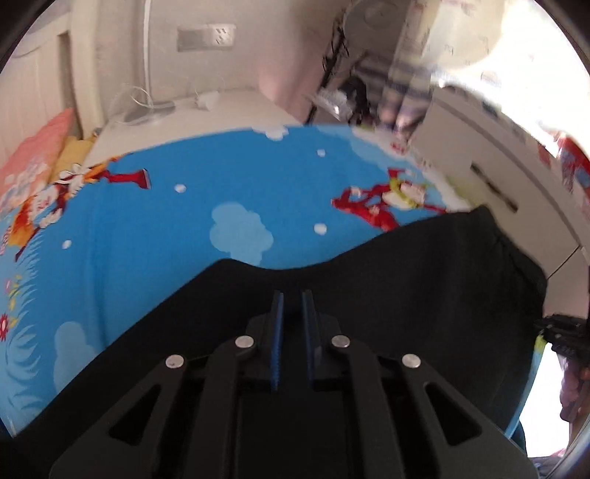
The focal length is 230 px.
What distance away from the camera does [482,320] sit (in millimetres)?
154

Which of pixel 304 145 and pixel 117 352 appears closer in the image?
pixel 117 352

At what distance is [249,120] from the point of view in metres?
0.458

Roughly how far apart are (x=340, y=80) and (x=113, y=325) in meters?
0.798

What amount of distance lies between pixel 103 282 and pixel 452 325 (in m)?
0.307

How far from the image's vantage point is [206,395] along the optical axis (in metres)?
0.048

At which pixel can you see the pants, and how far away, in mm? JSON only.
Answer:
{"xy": [405, 294], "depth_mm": 165}

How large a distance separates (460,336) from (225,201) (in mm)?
265

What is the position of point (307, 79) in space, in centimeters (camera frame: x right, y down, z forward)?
(5.1, -62.3, 69.7)

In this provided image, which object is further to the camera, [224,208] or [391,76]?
[391,76]

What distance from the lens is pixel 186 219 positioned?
0.681 feet

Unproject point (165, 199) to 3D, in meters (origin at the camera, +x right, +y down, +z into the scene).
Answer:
(-0.142, -0.049, 0.220)

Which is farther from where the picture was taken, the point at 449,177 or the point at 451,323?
the point at 449,177

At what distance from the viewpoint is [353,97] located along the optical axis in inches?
21.22

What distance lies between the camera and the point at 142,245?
18.0cm

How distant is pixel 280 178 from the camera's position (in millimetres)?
270

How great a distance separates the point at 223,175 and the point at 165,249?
0.391 ft

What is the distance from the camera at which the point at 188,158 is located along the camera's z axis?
10.70 inches
